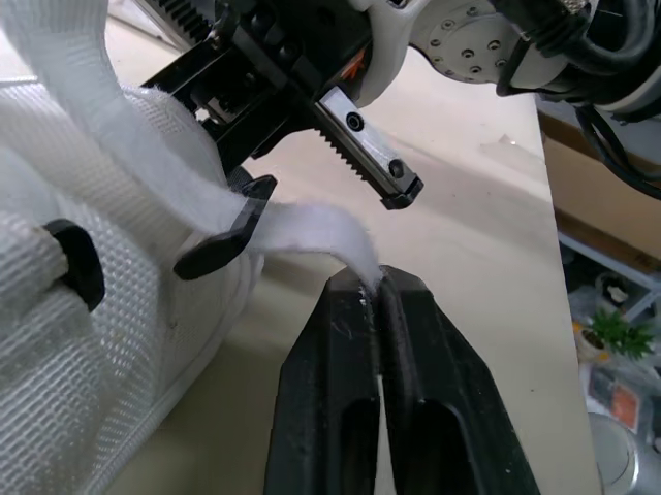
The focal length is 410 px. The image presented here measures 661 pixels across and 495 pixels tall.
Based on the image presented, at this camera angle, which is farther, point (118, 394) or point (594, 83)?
point (594, 83)

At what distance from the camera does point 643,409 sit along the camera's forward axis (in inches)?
41.37

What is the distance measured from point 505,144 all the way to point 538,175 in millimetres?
42

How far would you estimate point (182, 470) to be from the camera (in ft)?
0.317

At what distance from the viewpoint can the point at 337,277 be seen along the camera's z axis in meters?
0.085

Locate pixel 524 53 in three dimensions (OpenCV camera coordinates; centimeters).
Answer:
(8.4, -8.5, 17.3)

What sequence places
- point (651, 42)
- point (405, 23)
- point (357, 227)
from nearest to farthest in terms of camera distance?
point (357, 227)
point (405, 23)
point (651, 42)

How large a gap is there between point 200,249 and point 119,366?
0.082 ft

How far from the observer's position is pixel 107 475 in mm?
82

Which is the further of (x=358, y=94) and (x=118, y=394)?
(x=358, y=94)

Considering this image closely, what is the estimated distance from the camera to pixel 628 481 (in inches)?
10.35

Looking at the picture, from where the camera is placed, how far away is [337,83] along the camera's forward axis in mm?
117

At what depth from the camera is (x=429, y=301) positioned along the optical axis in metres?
0.074

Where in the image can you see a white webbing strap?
[311, 223]

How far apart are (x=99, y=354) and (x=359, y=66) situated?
10.6 centimetres

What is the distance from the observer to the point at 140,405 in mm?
82

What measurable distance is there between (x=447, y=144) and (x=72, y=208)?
0.271 meters

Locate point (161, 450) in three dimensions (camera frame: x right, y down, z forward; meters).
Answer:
(-0.041, 0.049, 0.098)
